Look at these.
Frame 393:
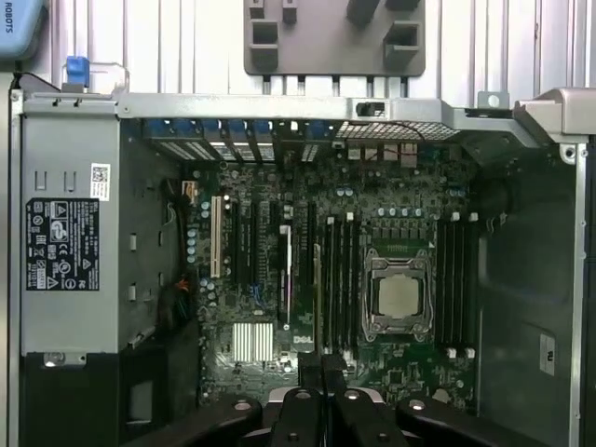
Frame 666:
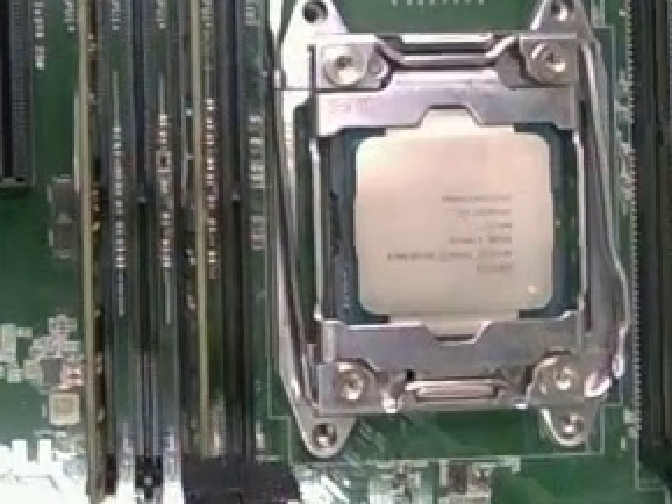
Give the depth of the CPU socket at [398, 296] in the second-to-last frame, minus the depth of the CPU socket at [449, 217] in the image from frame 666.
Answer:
193 mm
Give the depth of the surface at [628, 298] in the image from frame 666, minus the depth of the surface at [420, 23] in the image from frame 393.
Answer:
-155 mm
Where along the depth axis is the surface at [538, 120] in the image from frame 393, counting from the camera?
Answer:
Roughly 261 mm
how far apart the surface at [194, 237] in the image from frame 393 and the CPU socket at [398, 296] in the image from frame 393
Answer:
Roughly 229 mm
